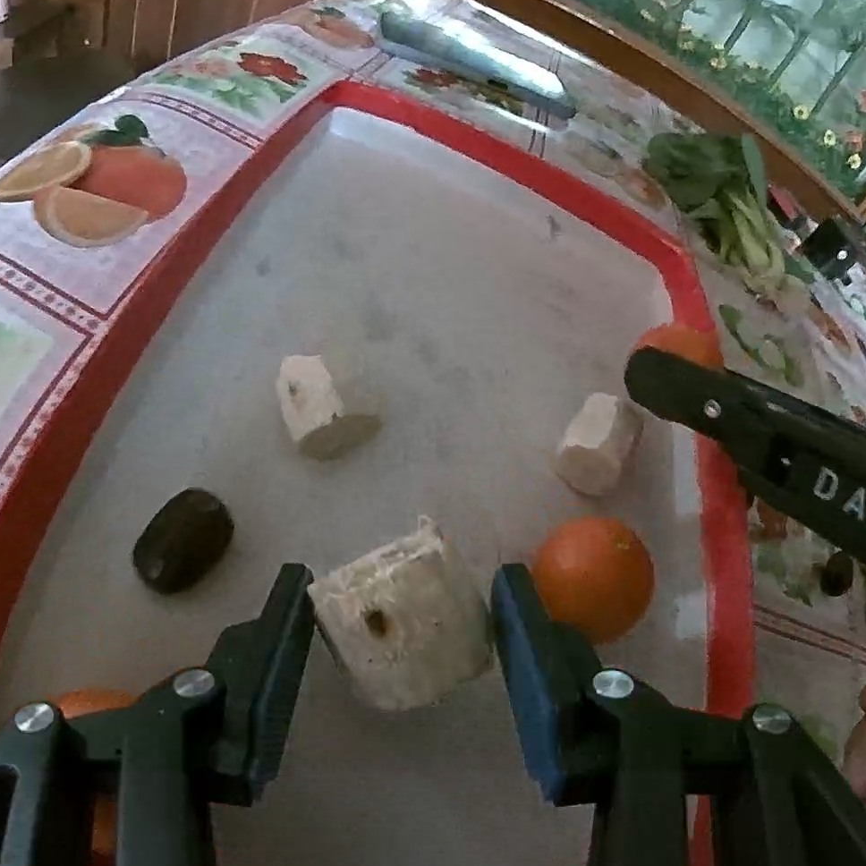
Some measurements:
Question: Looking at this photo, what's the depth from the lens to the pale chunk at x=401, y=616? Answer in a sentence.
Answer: The pale chunk at x=401, y=616 lies at roughly 9.3 cm from the camera.

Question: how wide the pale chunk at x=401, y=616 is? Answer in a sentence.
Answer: From the image, the width of the pale chunk at x=401, y=616 is estimated at 2.9 cm.

